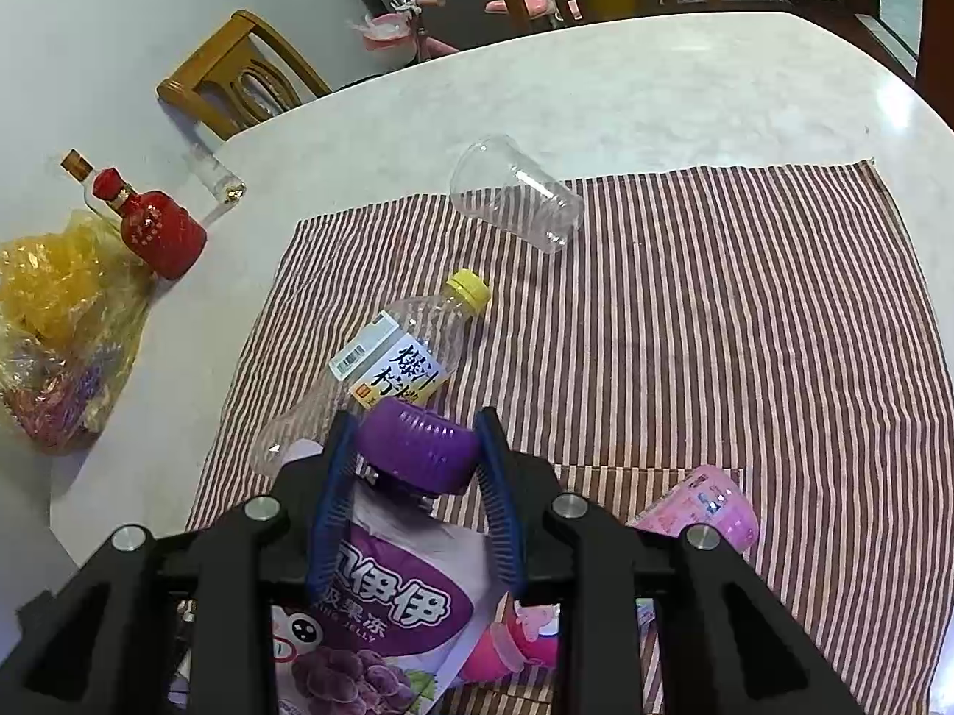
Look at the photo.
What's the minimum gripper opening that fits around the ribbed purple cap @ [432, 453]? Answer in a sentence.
A gripper closing on the ribbed purple cap @ [432, 453] needs an opening of about 2.0 cm.

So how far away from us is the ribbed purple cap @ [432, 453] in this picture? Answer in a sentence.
The ribbed purple cap @ [432, 453] lies at roughly 11.1 cm from the camera.

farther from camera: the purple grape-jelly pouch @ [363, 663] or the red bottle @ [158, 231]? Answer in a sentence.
Comparing how far the purple grape-jelly pouch @ [363, 663] and the red bottle @ [158, 231] are from the camera, the farther is the red bottle.

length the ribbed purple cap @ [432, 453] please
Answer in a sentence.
The real-world length of the ribbed purple cap @ [432, 453] comes to approximately 3.3 cm.

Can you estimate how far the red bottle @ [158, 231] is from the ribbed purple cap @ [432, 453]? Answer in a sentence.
Taking depth into account, the ribbed purple cap @ [432, 453] and the red bottle @ [158, 231] are 60.1 cm apart.

